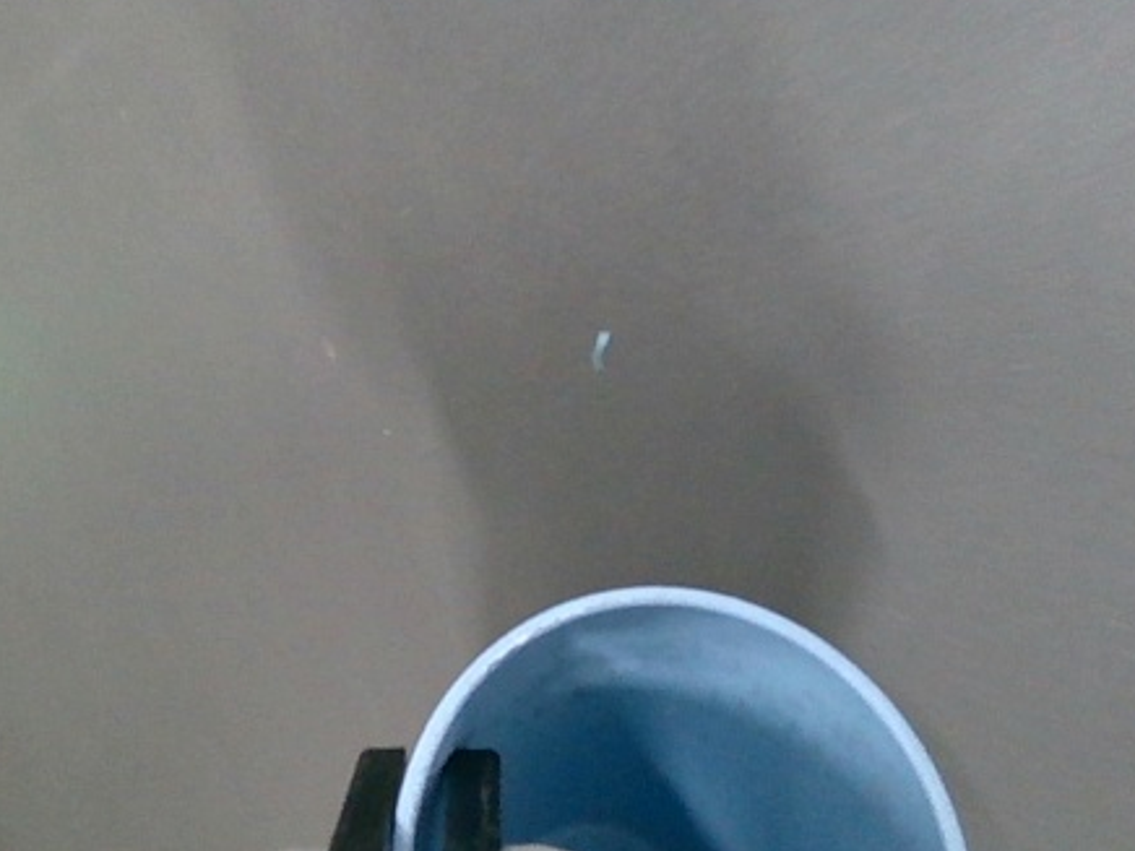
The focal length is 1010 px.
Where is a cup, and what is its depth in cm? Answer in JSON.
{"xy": [675, 732], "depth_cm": 18.5}
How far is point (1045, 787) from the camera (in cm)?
18.5
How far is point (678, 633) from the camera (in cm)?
16.6
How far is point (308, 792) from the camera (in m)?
0.30
